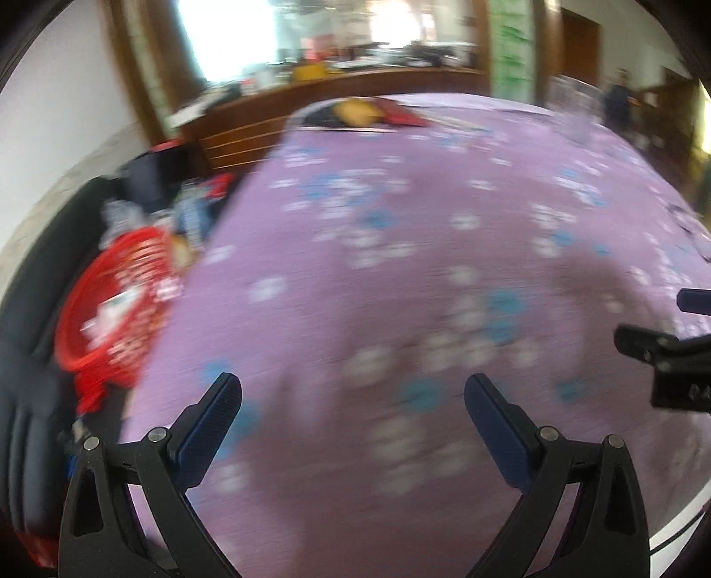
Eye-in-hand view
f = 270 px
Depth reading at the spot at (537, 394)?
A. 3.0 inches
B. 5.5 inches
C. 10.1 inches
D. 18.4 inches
B
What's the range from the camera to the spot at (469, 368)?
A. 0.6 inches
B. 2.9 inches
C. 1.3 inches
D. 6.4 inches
D
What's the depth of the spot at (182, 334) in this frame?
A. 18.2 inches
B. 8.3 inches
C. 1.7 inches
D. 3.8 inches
B
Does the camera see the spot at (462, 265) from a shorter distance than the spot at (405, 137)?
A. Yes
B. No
A
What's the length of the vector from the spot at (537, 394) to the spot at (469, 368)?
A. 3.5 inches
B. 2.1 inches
B
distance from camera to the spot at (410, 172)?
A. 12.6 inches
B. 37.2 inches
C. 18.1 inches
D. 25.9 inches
A
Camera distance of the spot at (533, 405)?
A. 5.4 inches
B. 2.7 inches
A
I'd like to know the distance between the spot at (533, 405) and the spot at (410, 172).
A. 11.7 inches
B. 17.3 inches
A
